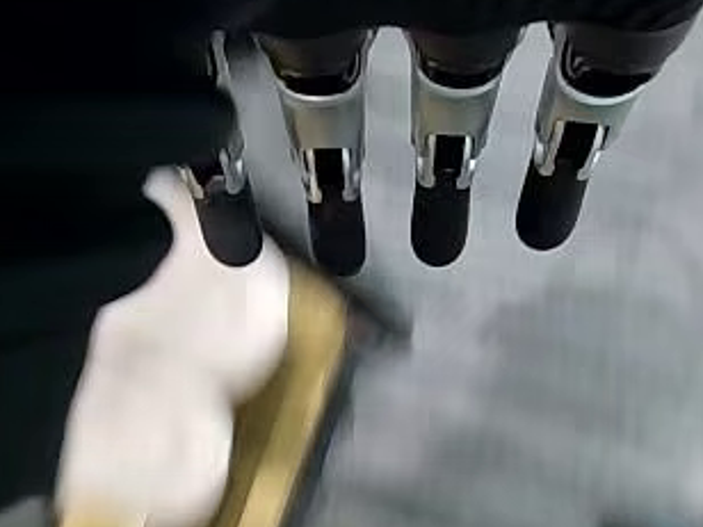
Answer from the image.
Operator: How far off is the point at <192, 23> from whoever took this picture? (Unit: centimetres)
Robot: 5.8 cm.
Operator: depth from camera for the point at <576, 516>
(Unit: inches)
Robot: 25.9 in.
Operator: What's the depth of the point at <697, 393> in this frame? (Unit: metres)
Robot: 0.656 m.
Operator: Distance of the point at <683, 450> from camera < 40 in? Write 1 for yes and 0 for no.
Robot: 1
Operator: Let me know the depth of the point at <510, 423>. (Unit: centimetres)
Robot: 70.9 cm.
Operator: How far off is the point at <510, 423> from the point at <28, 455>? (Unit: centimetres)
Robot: 68.9 cm.
